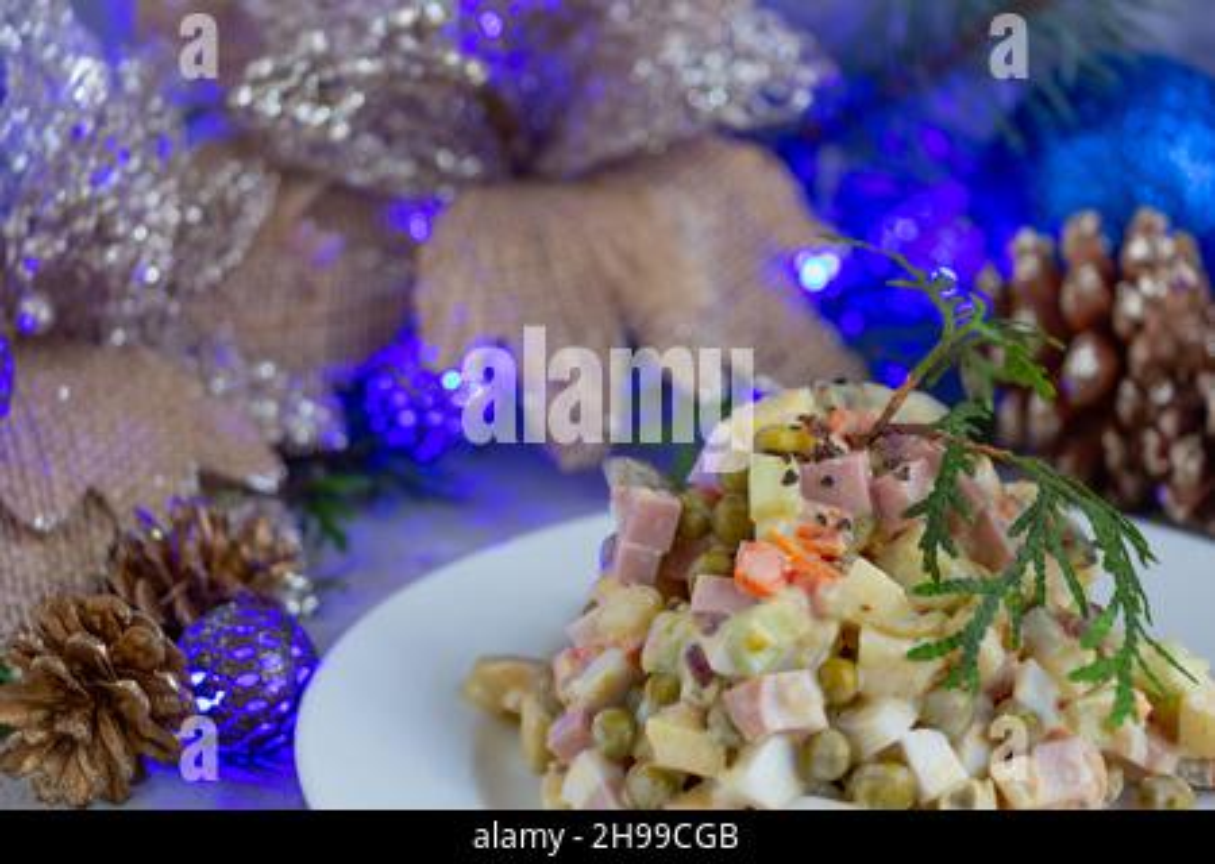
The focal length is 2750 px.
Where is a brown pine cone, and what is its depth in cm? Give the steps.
Position in the image: (206, 562)
Opposite edges: (112, 571), (301, 557)
Apparent size = sqrt((301 - 112)**2 + (571 - 557)**2) = 190 px
Real size ~ 3.7 cm
Depth = focal length * real size / apparent size = 2750 * 3.7 / 190 = 53.6 cm
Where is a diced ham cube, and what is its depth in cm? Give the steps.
Position in the image: (776, 706)
Opposite edges: (727, 708), (822, 700)
Apparent size = sqrt((822 - 727)**2 + (708 - 700)**2) = 95 px
Real size ~ 1.5 cm
Depth = focal length * real size / apparent size = 2750 * 1.5 / 95 = 43.4 cm
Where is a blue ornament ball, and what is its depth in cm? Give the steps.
Position in the image: (249, 673)
Opposite edges: (241, 600), (257, 754)
Apparent size = sqrt((257 - 241)**2 + (754 - 600)**2) = 155 px
Real size ~ 2.8 cm
Depth = focal length * real size / apparent size = 2750 * 2.8 / 155 = 49.7 cm
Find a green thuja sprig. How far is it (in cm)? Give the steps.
Position in the image: (1035, 525)
Opposite edges: (900, 255), (1116, 724)
Apparent size = sqrt((1116 - 900)**2 + (724 - 255)**2) = 516 px
Real size ~ 8.6 cm
Depth = focal length * real size / apparent size = 2750 * 8.6 / 516 = 45.8 cm
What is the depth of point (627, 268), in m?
0.62
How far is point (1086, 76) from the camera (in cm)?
64.8
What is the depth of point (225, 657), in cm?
49.0
